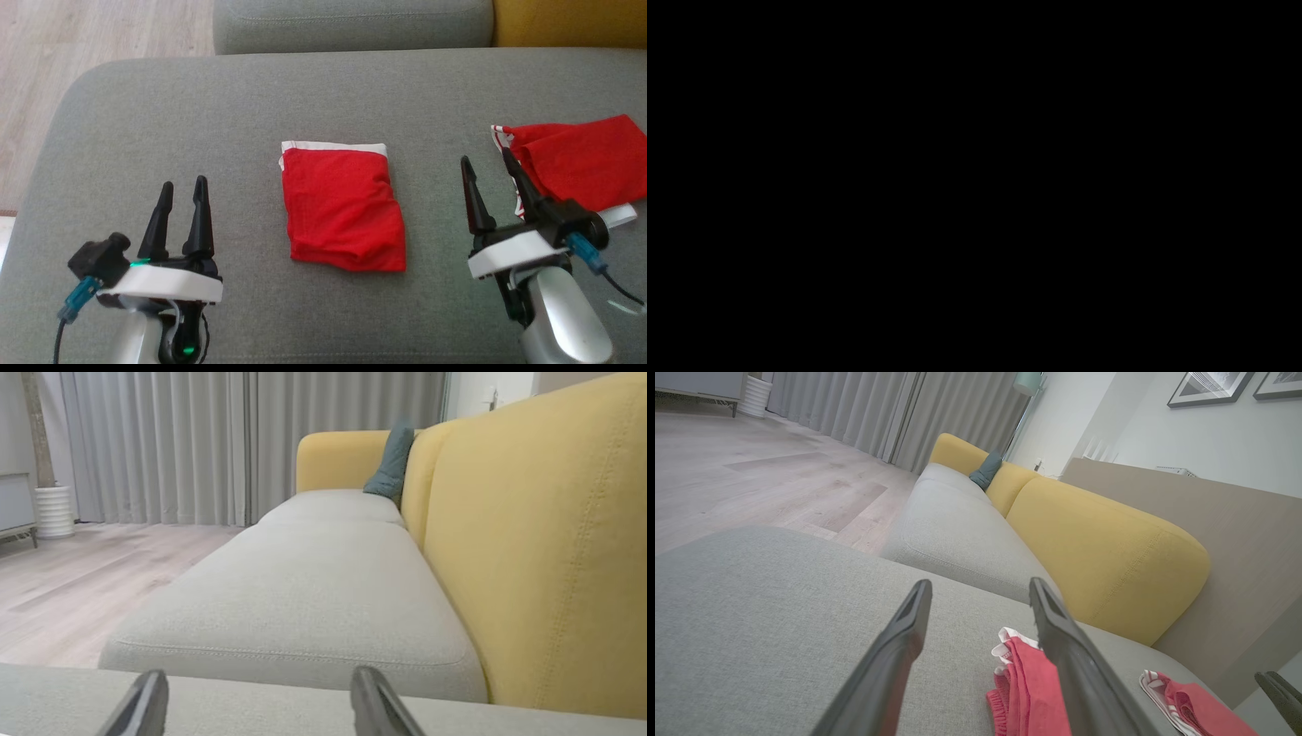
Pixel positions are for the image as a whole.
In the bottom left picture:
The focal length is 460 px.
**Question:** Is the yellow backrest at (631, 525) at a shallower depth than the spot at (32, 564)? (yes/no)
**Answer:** yes

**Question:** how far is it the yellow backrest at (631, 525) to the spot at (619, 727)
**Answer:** approx. 192mm

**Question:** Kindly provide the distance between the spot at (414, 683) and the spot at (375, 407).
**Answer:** approx. 3363mm

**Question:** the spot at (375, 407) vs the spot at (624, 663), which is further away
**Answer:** the spot at (375, 407)

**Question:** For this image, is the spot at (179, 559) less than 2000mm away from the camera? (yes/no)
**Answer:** no

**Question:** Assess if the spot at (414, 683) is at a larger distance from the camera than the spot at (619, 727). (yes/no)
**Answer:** yes

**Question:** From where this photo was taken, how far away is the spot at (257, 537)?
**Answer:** approx. 1284mm

